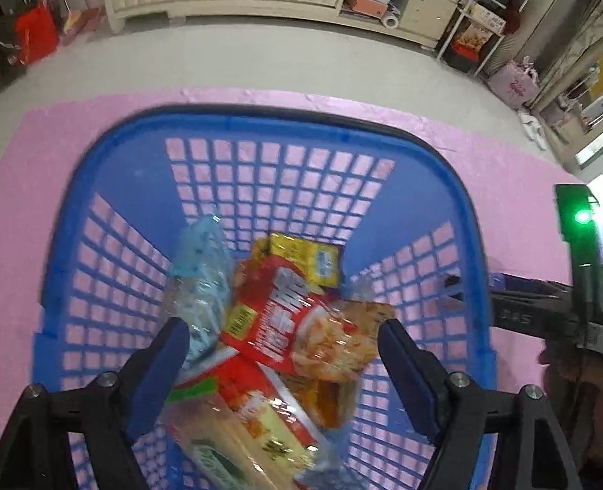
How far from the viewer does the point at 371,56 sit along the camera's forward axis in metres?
1.041

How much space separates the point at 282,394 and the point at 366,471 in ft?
0.283

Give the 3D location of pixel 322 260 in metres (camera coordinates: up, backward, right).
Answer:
(-0.010, -0.181, 0.013)

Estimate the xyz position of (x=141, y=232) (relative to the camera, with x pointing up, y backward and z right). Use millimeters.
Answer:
(6, -132, -83)

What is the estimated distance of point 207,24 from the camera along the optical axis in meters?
0.955

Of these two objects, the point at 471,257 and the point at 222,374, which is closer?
the point at 471,257

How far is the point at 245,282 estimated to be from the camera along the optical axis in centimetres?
15.9

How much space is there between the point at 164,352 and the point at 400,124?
32.0 cm

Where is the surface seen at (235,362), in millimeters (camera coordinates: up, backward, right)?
(-64, -142, -35)

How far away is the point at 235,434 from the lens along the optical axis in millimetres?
123

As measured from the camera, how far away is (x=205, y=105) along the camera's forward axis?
0.106 meters

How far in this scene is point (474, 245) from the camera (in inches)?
4.27

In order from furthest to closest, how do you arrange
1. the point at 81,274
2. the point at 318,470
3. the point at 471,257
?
the point at 318,470, the point at 471,257, the point at 81,274

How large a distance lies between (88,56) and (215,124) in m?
1.397

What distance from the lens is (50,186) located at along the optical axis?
0.643 ft

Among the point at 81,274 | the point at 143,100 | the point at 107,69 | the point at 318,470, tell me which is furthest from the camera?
the point at 107,69

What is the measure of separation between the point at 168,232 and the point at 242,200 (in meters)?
0.048

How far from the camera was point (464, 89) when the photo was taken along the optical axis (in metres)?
1.131

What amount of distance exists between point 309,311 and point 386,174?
0.081 metres

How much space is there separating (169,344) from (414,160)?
13.0 cm

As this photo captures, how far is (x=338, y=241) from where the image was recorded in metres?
0.193

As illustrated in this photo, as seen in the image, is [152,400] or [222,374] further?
[222,374]

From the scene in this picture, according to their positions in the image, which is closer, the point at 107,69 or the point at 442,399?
the point at 442,399
